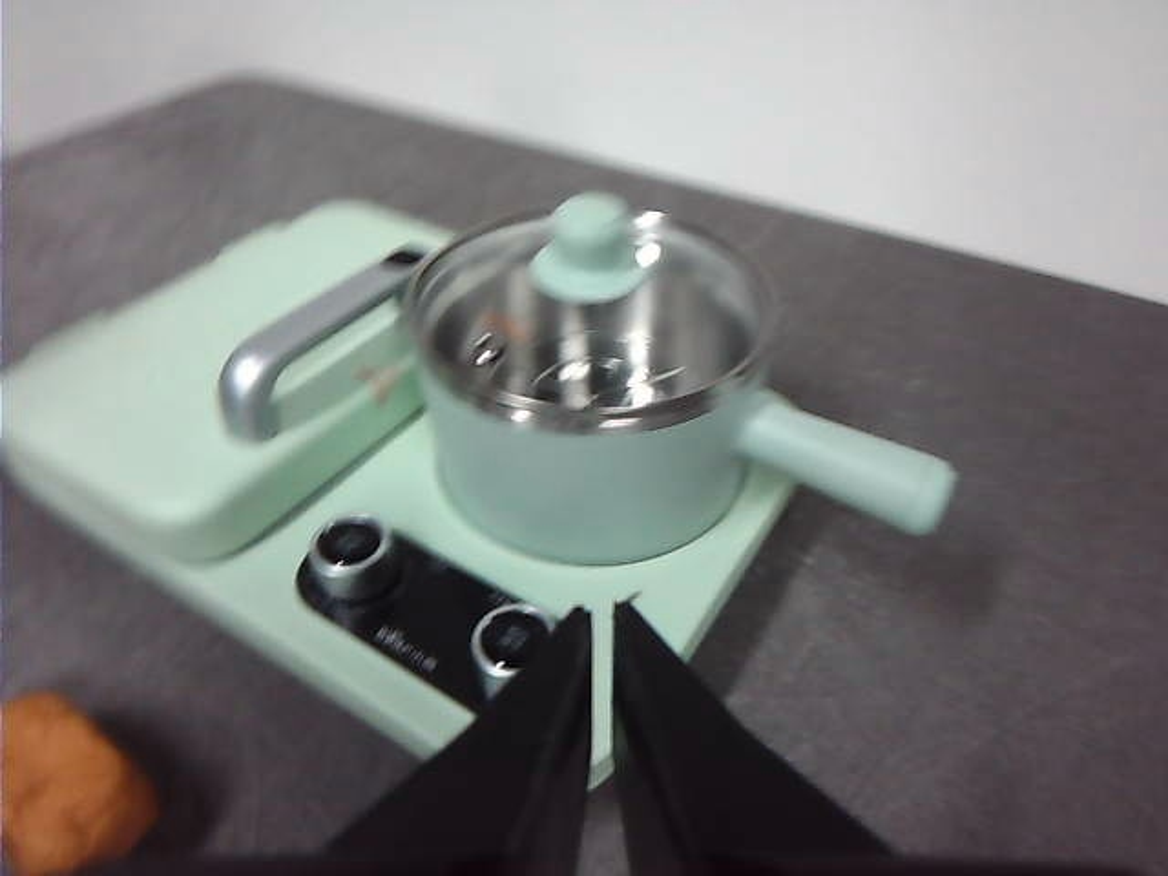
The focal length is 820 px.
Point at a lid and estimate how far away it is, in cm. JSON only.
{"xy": [524, 318], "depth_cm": 40.4}
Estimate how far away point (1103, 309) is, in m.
0.610
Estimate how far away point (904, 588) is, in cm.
42.2
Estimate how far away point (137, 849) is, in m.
0.324
